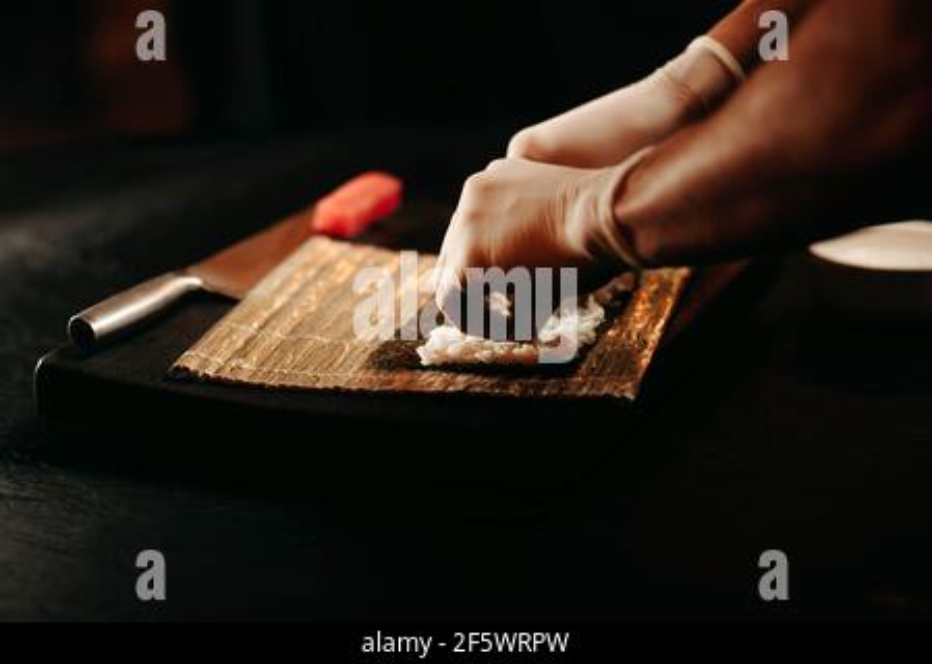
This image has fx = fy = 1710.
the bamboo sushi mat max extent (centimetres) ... 26.0
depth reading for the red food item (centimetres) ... 116.8
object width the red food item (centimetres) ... 3.3
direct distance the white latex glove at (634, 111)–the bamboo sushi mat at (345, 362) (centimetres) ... 20.5
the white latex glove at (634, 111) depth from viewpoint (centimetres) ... 91.3
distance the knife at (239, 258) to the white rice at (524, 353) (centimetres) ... 26.9
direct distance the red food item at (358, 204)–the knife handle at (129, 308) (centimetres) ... 24.6
